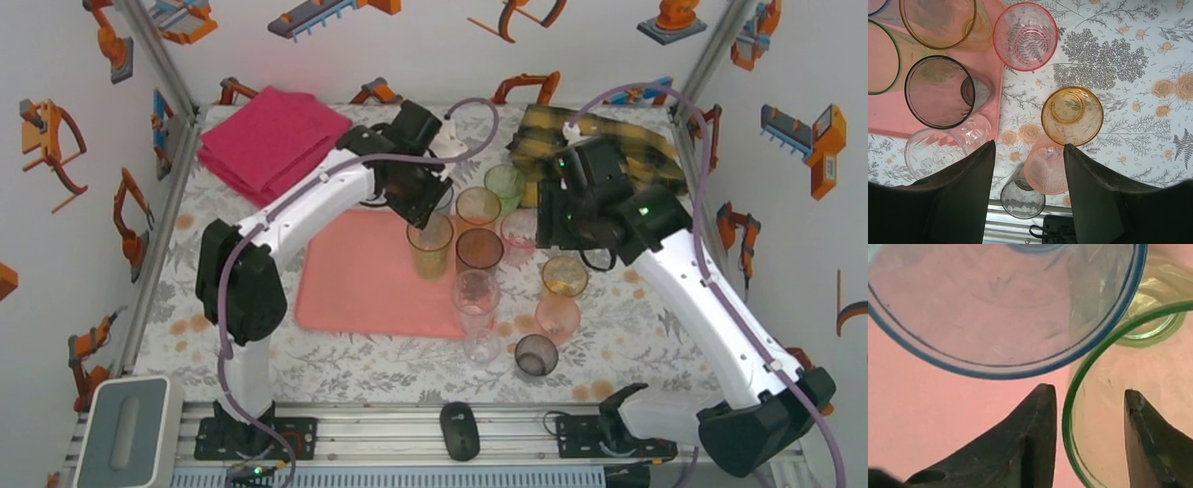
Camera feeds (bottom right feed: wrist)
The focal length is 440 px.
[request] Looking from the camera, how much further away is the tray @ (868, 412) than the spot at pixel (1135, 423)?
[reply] 206 millimeters
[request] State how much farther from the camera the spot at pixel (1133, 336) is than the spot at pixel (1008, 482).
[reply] 194 millimeters
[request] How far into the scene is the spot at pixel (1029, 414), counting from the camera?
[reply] 115 millimeters
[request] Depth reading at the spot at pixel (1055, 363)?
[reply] 129 millimeters
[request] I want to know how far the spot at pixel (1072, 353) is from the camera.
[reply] 127 millimeters
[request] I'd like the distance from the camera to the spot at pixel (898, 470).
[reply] 332 millimeters
